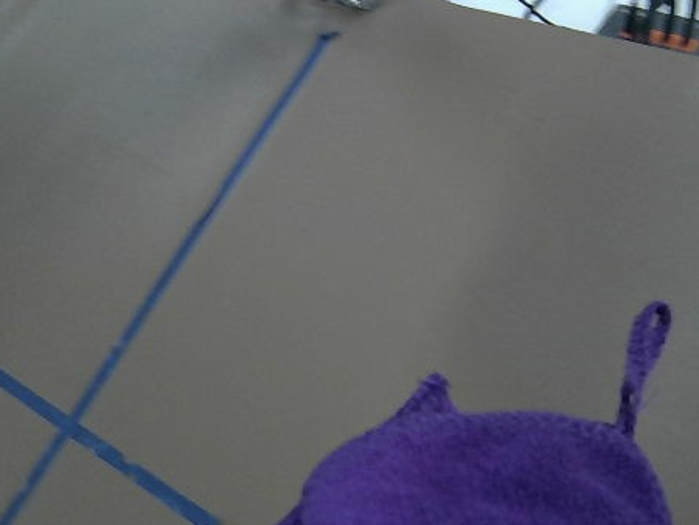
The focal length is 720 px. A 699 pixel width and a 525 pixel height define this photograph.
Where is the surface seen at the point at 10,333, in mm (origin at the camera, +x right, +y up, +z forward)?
(-245, -51, 519)

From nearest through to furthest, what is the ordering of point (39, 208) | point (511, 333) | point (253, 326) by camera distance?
1. point (511, 333)
2. point (253, 326)
3. point (39, 208)

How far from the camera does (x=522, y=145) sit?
18.55 inches

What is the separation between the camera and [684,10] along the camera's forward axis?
0.588 metres

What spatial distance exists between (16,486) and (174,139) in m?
0.272

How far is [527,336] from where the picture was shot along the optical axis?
41.2 centimetres

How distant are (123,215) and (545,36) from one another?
0.334 metres

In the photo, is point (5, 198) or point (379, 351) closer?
point (379, 351)

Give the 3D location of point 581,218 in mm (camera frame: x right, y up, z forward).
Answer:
(141, 27, 436)

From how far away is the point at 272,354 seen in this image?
0.453 metres

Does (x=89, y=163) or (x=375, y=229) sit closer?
(x=375, y=229)

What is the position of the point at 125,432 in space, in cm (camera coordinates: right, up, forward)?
(-14.2, -10.8, 45.6)

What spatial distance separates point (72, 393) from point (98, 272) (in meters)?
0.090

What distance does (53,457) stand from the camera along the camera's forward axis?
1.515ft

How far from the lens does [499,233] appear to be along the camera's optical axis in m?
0.447

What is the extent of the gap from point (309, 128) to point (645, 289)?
259 mm

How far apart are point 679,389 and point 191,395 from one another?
284 mm

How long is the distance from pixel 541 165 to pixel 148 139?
0.306 metres

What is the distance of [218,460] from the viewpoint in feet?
1.410

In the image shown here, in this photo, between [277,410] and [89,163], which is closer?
[277,410]

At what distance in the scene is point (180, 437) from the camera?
0.444m

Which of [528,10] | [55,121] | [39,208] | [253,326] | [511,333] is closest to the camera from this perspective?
[511,333]

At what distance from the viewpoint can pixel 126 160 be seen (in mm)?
566
